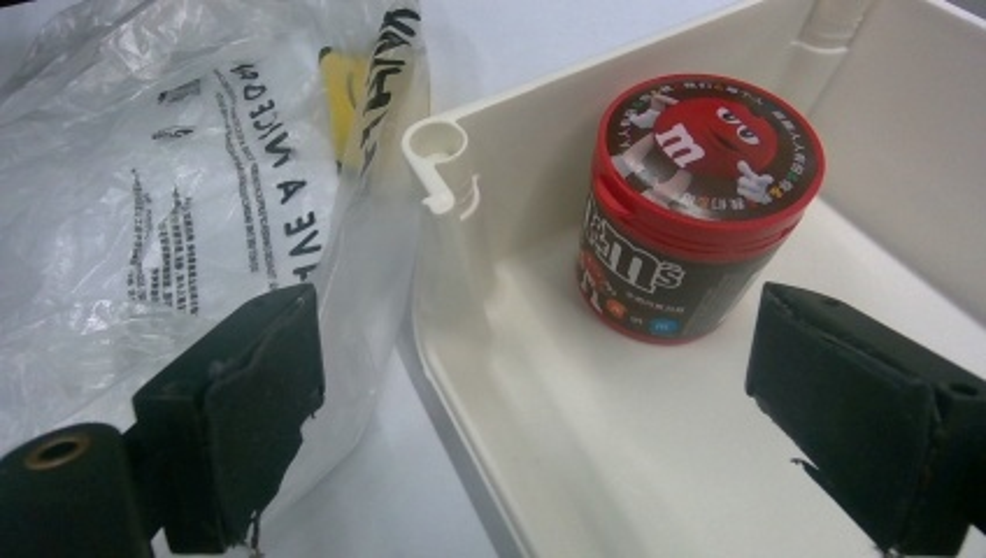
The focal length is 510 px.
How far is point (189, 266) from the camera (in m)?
0.219
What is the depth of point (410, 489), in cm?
16.8
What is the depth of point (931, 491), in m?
0.062
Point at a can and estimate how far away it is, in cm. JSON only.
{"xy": [708, 156], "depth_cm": 14.1}
